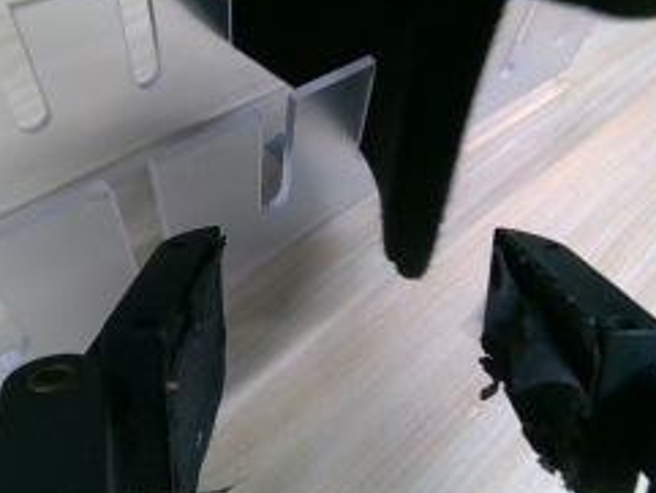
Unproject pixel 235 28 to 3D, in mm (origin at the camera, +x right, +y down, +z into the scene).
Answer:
(-32, -75, 202)

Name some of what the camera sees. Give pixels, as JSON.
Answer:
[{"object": "cap", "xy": [417, 148]}, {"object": "rack", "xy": [6, 205]}]

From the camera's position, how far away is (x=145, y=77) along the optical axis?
7.47 inches

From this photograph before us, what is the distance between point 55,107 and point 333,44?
0.084 meters

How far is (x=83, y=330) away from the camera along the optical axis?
138 millimetres

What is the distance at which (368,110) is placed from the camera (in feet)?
0.559

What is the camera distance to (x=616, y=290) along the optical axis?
0.083 meters

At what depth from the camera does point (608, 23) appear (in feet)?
1.063

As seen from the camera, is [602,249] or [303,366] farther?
[602,249]

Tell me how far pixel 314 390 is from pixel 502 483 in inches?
2.28

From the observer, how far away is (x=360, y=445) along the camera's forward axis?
6.51 inches

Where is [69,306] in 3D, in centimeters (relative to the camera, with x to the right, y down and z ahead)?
(-6.0, 1.4, 13.4)

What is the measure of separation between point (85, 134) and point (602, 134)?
8.41 inches

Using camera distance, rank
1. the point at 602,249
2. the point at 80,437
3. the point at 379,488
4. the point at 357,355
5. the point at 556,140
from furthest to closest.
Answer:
the point at 556,140 > the point at 602,249 > the point at 357,355 > the point at 379,488 > the point at 80,437

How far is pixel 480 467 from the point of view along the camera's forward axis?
167mm

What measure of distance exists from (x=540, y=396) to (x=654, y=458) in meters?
0.015

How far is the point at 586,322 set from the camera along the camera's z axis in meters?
0.077

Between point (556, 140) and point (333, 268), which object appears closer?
point (333, 268)
